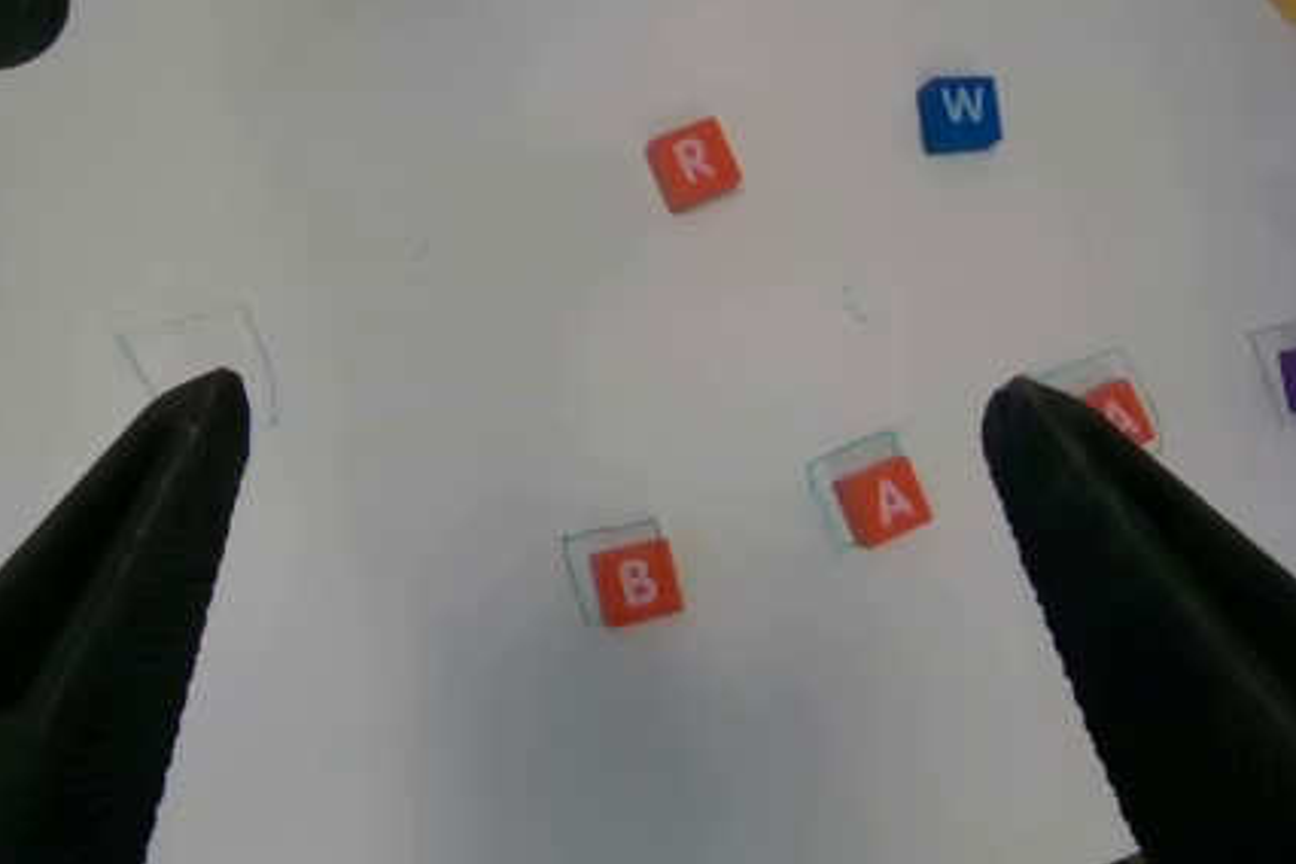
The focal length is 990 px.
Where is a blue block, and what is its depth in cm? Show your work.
Pixel: (959, 111)
Edge pixels: (920, 119), (998, 109)
Size in the image = √((998 − 920)² + (119 − 109)²) = 79 px
Actual size ≈ 3.4 cm
Distance from the camera = focal length × actual size ÷ size in the image = 990 × 3.4 ÷ 79 = 42.6 cm
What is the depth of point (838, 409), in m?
0.419
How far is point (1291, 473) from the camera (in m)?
0.451
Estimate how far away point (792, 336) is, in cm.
42.0
